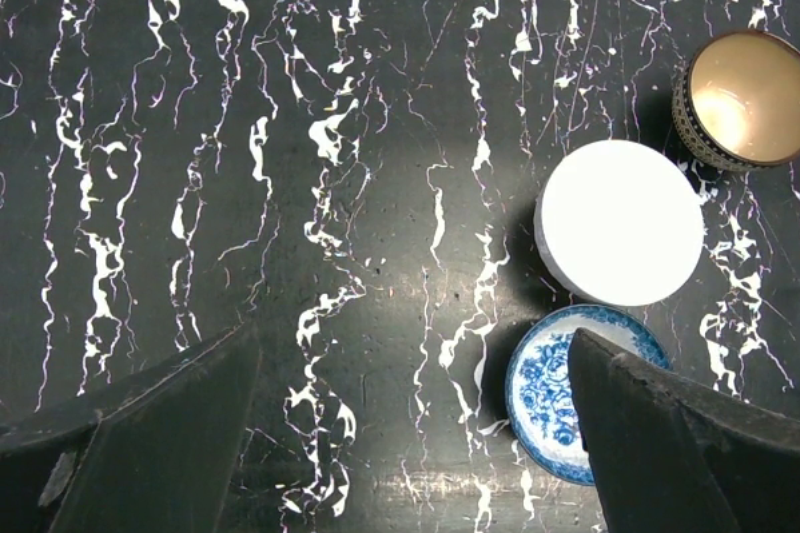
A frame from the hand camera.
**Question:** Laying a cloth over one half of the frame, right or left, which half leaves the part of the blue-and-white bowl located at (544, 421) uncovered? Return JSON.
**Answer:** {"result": "left"}

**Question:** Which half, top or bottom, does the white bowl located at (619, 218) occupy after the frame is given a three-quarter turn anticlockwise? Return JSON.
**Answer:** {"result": "bottom"}

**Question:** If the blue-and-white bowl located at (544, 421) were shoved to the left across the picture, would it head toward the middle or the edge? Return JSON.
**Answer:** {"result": "the middle"}

